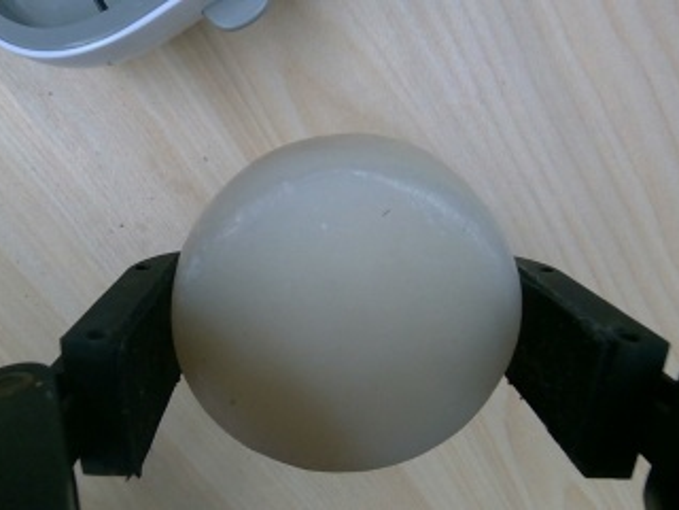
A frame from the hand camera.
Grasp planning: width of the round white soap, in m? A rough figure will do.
0.06
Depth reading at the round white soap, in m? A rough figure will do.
0.08
